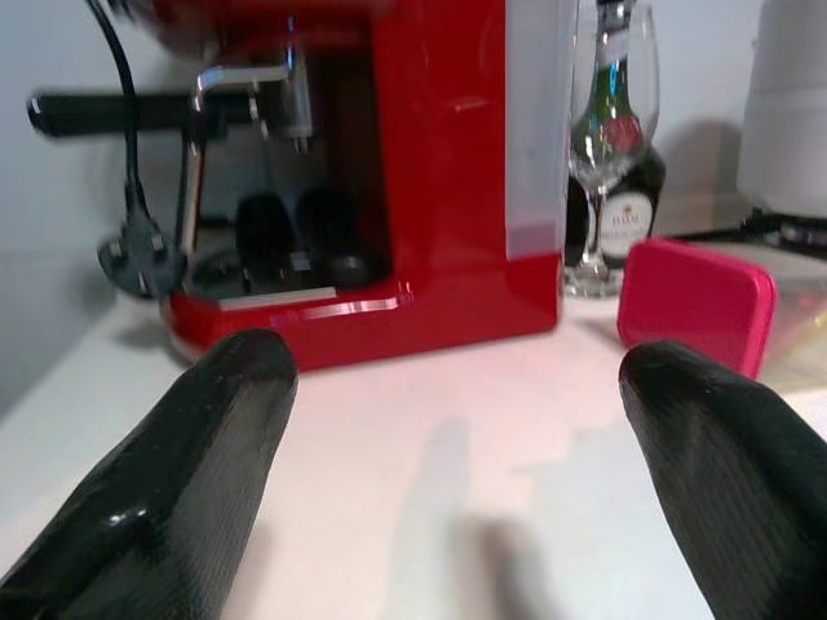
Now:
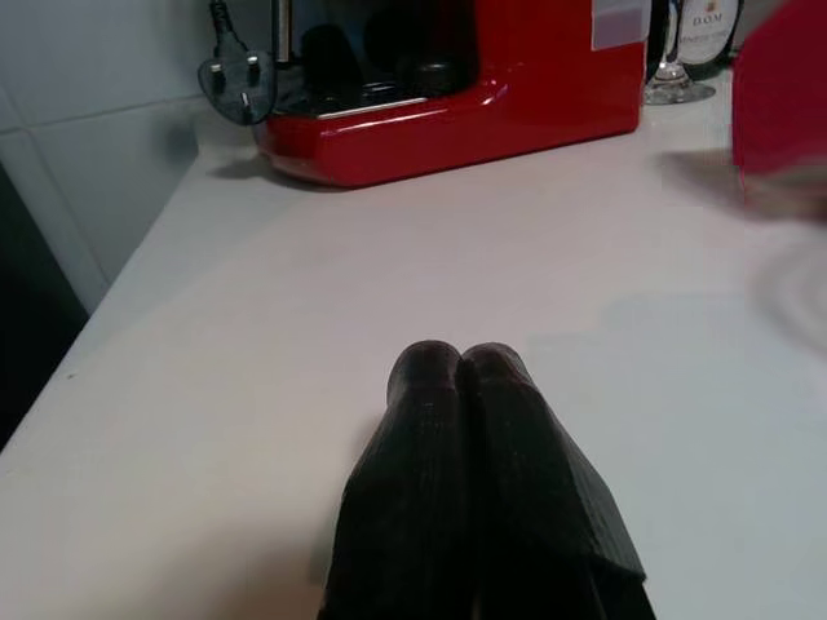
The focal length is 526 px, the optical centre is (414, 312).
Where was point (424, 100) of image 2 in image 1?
[332, 291]
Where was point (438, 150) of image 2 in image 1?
[344, 344]
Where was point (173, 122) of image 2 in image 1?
[96, 270]
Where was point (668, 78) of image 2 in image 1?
[590, 272]
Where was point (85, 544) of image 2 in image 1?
out of view
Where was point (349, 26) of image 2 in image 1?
[288, 194]
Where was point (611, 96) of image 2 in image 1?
[527, 297]
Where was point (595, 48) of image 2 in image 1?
[510, 258]
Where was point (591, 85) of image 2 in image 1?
[505, 287]
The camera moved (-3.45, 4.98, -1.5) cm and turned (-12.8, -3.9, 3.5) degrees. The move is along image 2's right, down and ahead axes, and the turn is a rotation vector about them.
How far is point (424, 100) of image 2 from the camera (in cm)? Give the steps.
Same point in image 1: (332, 291)
Lens distortion: small
Without the rotation = (332, 291) rotated by (12.8, 3.9, -3.5) degrees = (362, 175)
Shift in y = 175 - 100 = 75 px
Pixels from centre = 175 - 312 = -137 px
Depth = (focal length · move down - pixels from centre · move ahead) / shift = (526 · 4.98 - (-137) · (-1.5)) / 75 = (2619.48 - 205.5) / 75 = 2413.98 / 75 = 32.2 cm
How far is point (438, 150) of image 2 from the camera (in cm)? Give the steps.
Same point in image 1: (344, 344)
Lens distortion: small
Without the rotation = (344, 344) rotated by (12.8, 3.9, -3.5) degrees = (378, 229)
Shift in y = 229 - 150 = 79 px
Pixels from centre = 229 - 312 = -83 px
Depth = (focal length · move down - pixels from centre · move ahead) / shift = (526 · 4.98 - (-83) · (-1.5)) / 79 = (2619.48 - 124.5) / 79 = 2494.98 / 79 = 31.6 cm
